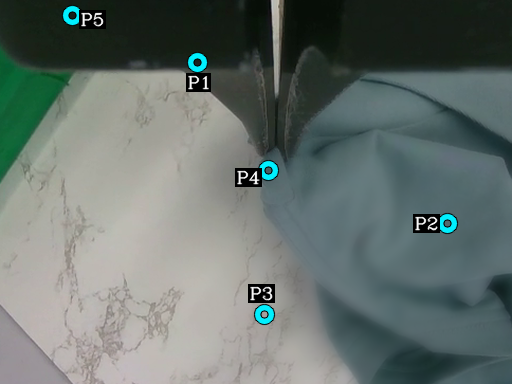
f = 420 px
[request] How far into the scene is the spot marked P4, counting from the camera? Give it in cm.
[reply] 15.2 cm
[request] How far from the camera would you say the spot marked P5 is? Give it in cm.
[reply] 3.2 cm
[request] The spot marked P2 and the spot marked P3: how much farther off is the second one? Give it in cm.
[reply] 13.4 cm
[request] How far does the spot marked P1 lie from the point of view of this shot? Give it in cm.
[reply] 3.5 cm
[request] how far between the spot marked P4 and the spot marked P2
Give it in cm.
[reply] 10.7 cm
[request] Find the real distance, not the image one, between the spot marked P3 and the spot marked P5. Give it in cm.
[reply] 32.6 cm
